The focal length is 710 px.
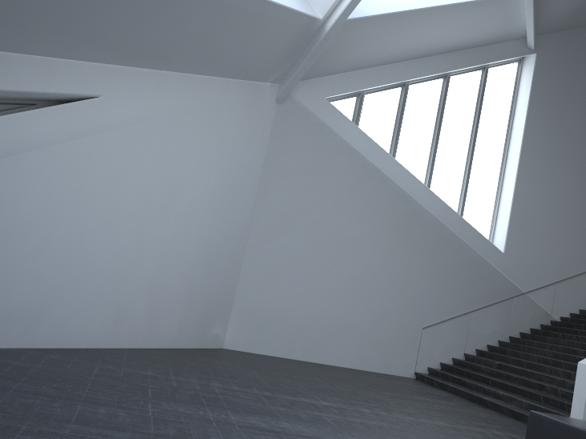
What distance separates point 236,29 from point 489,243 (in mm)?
10087

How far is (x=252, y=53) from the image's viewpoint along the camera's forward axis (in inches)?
536

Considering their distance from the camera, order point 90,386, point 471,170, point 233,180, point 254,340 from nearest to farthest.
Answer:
point 90,386 → point 233,180 → point 254,340 → point 471,170

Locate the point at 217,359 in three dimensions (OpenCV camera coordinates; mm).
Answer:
(-1364, 2541, 13117)

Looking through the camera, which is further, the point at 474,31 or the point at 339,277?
the point at 474,31

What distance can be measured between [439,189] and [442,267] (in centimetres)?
220

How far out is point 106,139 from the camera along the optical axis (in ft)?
34.6

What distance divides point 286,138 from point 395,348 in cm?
589

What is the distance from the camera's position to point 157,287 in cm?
1260

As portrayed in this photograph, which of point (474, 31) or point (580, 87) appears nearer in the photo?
point (474, 31)

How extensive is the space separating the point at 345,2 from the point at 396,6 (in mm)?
2143

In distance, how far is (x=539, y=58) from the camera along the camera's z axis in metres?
20.0

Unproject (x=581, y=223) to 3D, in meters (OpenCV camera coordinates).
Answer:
(8.59, 0.13, 20.79)

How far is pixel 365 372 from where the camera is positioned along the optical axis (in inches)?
653

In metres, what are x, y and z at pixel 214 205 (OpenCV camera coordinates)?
(-1.54, -0.28, 14.09)

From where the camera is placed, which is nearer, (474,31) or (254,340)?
(254,340)

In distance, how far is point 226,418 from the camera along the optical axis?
7503 mm

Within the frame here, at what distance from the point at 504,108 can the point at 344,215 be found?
21.8 feet

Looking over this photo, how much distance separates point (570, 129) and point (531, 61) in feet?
7.78

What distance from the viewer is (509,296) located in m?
19.4

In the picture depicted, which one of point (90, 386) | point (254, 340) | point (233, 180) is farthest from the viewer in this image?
point (254, 340)

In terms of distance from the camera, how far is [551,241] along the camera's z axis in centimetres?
2019

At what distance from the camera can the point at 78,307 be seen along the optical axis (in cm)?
1062
